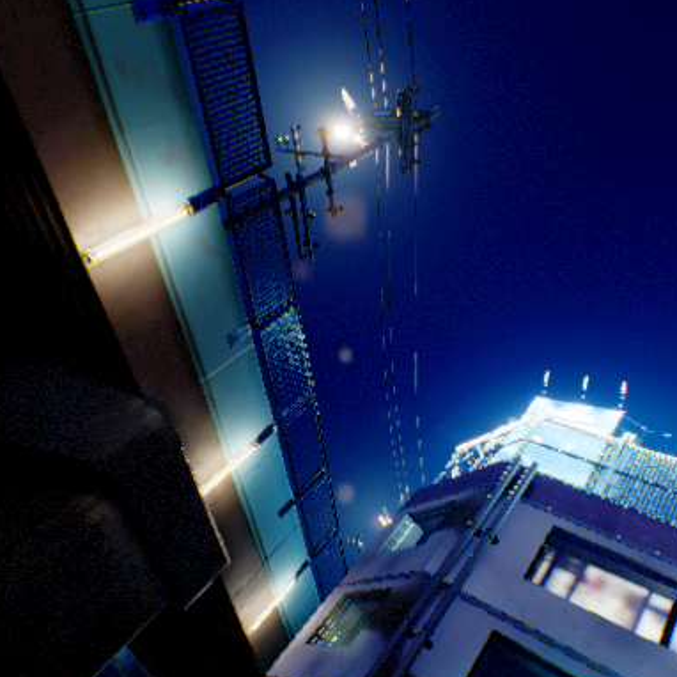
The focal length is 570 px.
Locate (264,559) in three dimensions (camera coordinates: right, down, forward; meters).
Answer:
(-1.83, 5.54, 13.49)

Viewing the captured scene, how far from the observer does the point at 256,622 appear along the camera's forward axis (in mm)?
13793

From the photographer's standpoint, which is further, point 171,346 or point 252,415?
point 252,415

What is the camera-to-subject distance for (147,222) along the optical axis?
8.85 metres

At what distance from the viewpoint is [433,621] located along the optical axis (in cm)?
1027

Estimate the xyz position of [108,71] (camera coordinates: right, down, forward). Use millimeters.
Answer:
(-2976, -3376, 7957)

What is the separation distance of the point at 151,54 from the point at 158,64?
0.51ft

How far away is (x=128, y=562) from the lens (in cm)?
904

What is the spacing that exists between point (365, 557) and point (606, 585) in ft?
19.9

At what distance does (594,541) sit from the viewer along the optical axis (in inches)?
464

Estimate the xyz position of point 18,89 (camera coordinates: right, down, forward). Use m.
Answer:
(-3.75, -2.84, 7.17)

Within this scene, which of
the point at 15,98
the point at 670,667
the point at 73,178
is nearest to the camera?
the point at 15,98

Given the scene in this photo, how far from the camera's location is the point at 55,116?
24.8 ft

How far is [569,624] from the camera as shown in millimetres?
10257

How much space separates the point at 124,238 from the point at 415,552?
915cm

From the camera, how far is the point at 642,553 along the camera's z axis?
37.3 ft

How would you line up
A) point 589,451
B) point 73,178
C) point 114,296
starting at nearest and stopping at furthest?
point 73,178, point 114,296, point 589,451

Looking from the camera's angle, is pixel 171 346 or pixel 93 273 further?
pixel 171 346

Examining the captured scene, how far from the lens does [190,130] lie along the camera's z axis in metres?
9.13

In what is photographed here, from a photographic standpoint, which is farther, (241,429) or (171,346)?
(241,429)

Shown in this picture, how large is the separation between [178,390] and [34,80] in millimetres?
4930

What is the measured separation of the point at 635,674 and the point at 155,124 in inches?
473

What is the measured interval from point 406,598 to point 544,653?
9.21 feet
